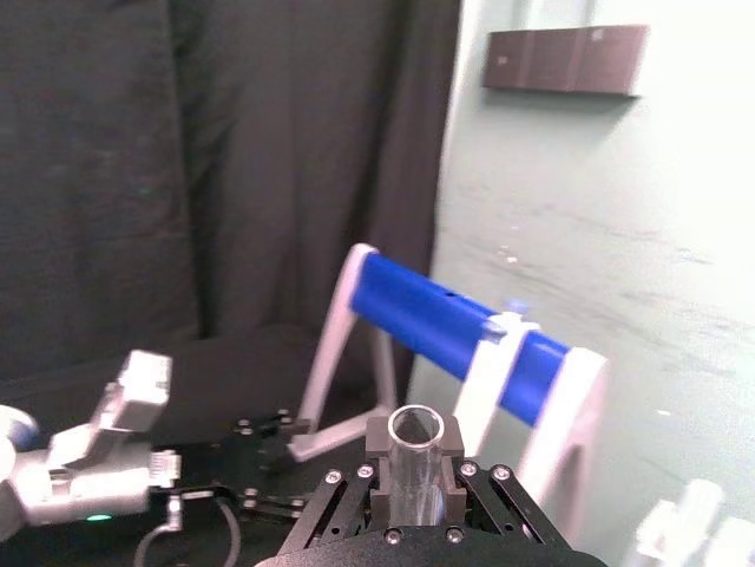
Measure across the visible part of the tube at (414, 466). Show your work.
Real span ≈ 1.5 cm
Edges: (389, 466), (440, 466)
Apparent span = 440 − 389 = 51 px
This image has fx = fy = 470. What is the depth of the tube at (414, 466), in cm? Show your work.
Distance from the camera = focal length × real span / apparent span = 470 × 1.5 / 51 = 13.8 cm
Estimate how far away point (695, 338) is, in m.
0.644
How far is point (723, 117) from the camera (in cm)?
57.9
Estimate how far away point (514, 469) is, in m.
0.962
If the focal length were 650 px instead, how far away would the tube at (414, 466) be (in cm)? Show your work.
Distance from the camera = focal length × real span / apparent span = 650 × 1.5 / 51 = 19.1 cm
